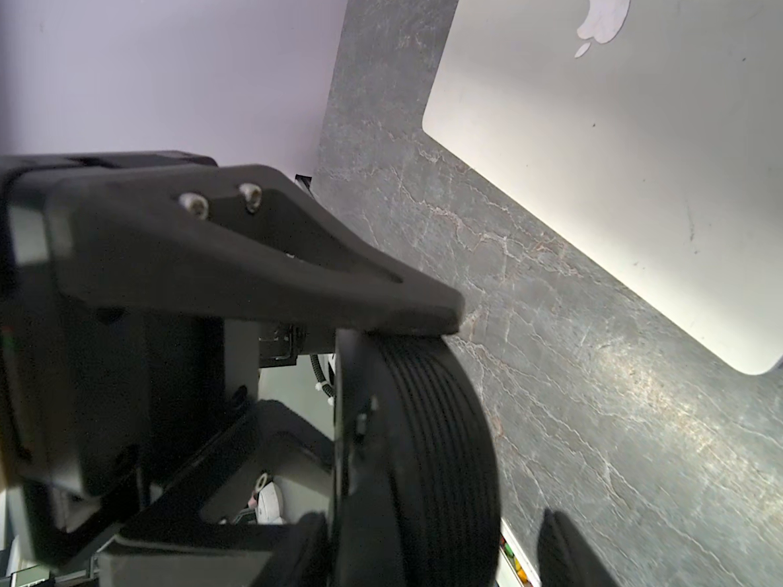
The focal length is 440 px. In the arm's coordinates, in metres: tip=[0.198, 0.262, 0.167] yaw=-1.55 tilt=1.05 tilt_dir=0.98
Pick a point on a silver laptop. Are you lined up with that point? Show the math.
Silver laptop: pixel (719, 119)
Spot straight below the gripper: (432, 542)
Gap right in the image ≈ -0.001 m
Gap up in the image ≈ 0.123 m
Image right, in the arm's axes = (cos(yaw), sin(yaw)) = (cos(-1.55), sin(-1.55)) = (0.021, -1.000)
Image up, in the arm's axes = (-sin(yaw), cos(yaw)) = (1.000, 0.021)
Move = gap right × image right + gap up × image up = -0.001 × (0.021, -1.000) + 0.123 × (1.000, 0.021) = (0.123, 0.004) m
New position = tip + move = (0.198, 0.262) + (0.123, 0.004) = (0.321, 0.266) m
Length of the move = √(0.123² + 0.004²) = 0.123 m
Lined up (within 0.02 m)? 0.123 ≥ 0.02, so no
